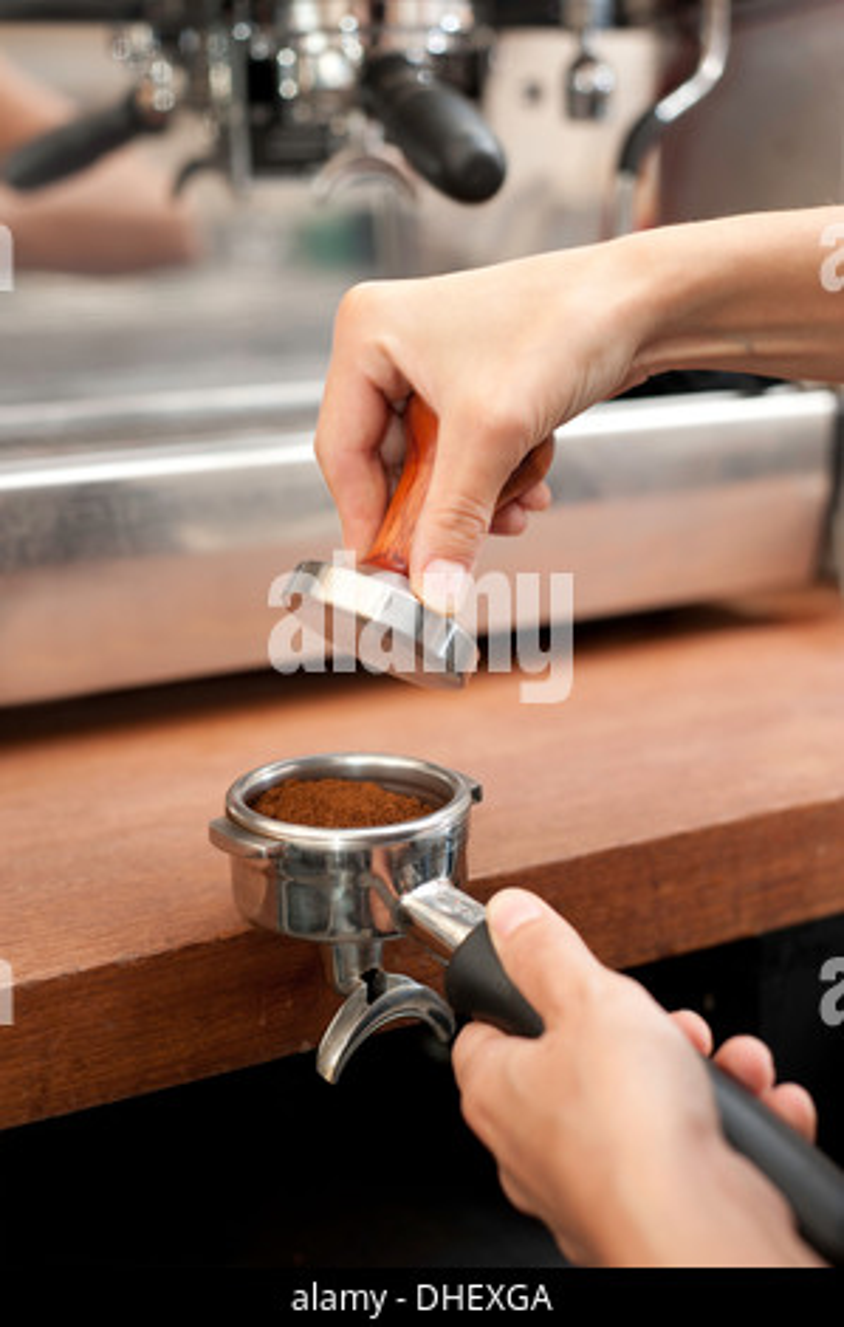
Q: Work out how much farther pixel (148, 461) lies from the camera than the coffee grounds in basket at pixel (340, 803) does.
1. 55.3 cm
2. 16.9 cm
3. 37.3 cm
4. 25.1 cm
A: 2
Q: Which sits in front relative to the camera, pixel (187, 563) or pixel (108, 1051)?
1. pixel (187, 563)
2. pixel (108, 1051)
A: 2
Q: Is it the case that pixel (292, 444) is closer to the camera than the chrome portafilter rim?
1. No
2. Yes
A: 1
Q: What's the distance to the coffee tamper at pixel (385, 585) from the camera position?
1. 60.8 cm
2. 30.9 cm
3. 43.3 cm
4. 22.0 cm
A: 1
